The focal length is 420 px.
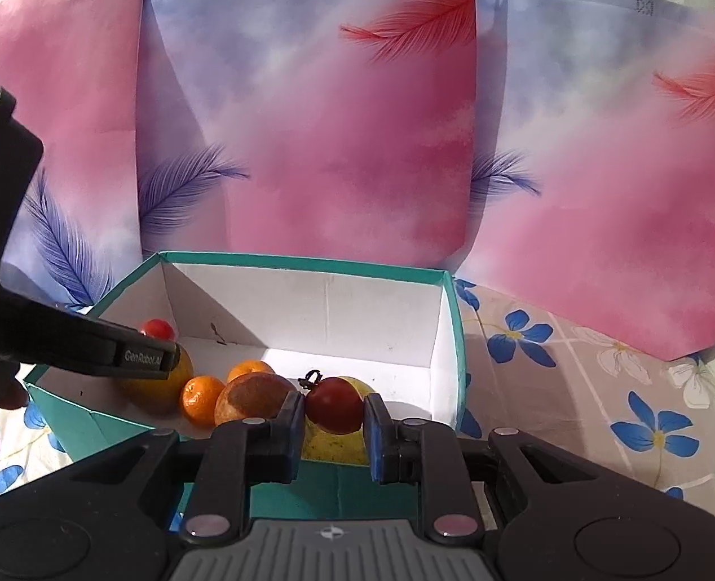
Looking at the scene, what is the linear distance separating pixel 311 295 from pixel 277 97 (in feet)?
0.756

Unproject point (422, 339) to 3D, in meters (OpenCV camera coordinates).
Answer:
(0.060, 0.045, 0.387)

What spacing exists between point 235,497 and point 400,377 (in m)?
0.338

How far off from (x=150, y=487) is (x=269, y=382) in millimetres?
232

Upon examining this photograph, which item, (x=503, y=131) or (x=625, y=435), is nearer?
(x=625, y=435)

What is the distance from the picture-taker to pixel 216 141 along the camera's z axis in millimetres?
455

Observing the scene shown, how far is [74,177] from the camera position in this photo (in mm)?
422

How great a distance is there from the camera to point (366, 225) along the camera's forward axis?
511 mm

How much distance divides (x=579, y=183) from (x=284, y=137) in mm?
340

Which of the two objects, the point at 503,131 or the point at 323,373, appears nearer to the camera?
the point at 323,373

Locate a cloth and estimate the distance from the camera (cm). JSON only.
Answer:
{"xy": [607, 400], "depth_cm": 35.6}

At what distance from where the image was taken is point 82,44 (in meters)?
0.354

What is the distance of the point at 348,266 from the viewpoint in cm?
36.4

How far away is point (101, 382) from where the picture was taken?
1.008 ft

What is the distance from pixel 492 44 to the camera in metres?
0.409

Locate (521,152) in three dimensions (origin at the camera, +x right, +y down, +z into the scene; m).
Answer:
(0.195, -0.162, 0.451)

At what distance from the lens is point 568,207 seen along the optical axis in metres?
0.436

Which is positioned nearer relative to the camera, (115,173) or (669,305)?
(669,305)
